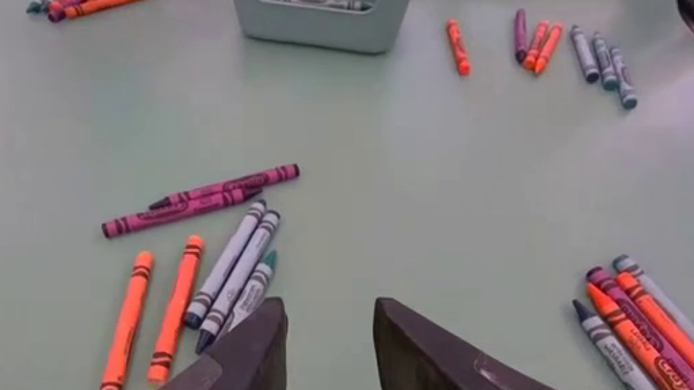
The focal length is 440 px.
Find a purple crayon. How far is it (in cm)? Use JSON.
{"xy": [145, 220], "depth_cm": 25.3}
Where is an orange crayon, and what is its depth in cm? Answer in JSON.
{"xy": [182, 291], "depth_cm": 22.1}
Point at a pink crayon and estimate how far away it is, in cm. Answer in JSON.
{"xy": [601, 279], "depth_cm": 22.9}
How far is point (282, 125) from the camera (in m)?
0.316
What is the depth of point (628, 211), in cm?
26.9
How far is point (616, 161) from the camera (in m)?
0.298
